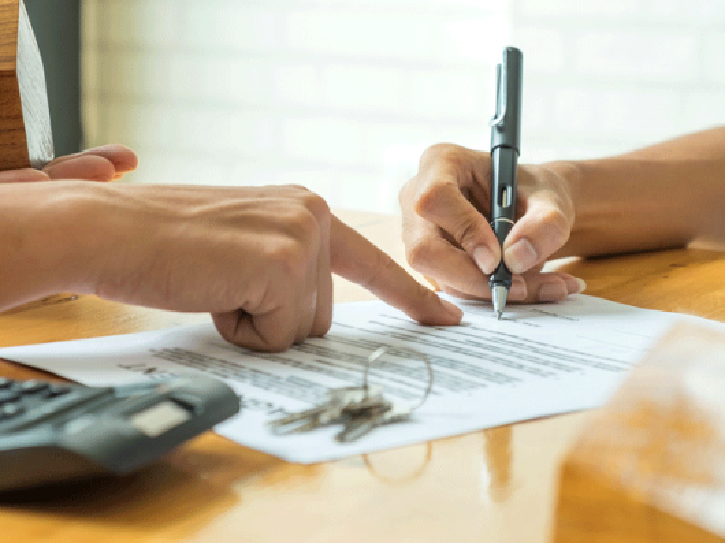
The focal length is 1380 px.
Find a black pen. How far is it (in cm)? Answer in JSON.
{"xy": [505, 166], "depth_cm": 86.9}
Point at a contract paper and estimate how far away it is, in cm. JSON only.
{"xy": [458, 361], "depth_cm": 65.2}
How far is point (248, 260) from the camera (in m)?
0.669
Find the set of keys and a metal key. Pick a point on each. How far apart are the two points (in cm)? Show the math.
Set of keys: pixel (353, 408), depth ≈ 56.3 cm
Metal key: pixel (327, 409), depth ≈ 56.5 cm
Offset in the image plane ≈ 1.1 cm
Depth offset = 56.5 − 56.3 = 0.2 cm
Straight-line distance = √(offset in the image plane² + depth offset²) = √(1.1² + 0.2²) = 1.1 cm
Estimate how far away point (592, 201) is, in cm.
98.3
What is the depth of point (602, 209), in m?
0.987
